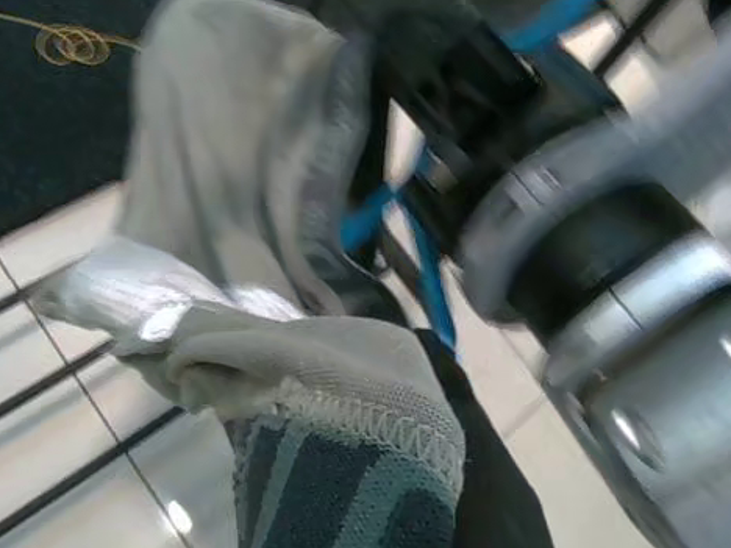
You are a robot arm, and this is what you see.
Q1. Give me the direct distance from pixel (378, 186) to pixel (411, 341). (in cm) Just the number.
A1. 12.1

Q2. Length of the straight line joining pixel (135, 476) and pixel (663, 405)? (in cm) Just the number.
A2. 76.3

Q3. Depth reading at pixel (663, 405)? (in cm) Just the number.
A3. 14.1

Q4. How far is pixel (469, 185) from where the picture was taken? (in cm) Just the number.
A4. 15.8

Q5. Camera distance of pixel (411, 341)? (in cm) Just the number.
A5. 8.1

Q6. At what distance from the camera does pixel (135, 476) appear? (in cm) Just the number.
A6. 77.8

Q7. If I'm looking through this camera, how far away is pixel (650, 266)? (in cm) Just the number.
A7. 14.4

